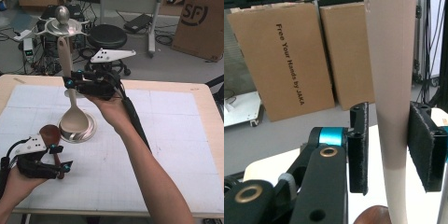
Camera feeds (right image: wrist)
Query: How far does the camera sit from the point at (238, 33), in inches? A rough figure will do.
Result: 63 inches
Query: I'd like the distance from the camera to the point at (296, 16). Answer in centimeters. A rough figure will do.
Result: 161 centimeters
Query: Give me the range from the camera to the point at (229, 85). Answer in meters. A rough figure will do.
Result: 2.56 meters
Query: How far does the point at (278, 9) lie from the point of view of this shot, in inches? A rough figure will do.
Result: 62 inches
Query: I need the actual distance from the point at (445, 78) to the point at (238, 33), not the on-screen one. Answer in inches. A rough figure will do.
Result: 60 inches
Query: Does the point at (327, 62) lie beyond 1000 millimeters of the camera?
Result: Yes
